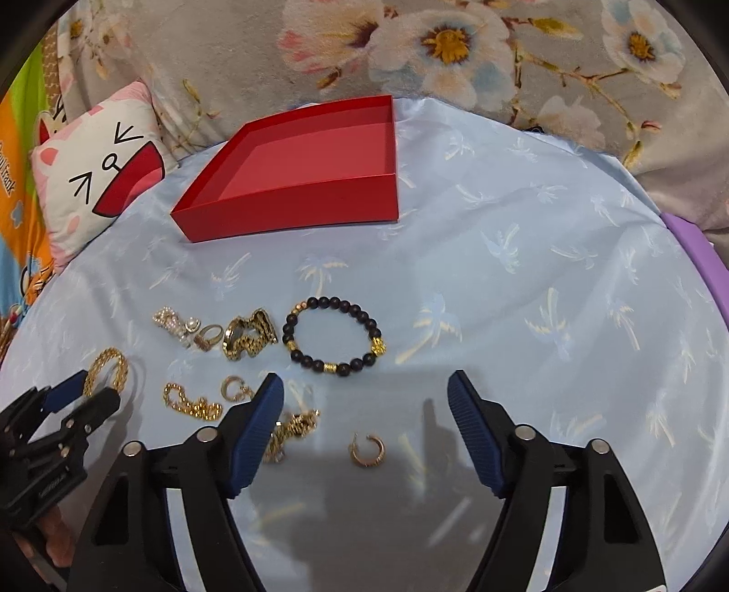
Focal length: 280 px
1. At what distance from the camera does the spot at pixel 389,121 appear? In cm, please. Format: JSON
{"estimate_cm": 36.3}
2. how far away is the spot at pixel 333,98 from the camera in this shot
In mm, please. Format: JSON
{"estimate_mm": 378}
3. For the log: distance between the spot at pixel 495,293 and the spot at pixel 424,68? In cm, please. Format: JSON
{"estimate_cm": 35.5}
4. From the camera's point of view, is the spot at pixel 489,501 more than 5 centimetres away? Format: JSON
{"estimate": true}
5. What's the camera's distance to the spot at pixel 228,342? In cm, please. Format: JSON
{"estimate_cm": 16.8}
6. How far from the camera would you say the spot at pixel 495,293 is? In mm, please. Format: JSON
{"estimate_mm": 191}
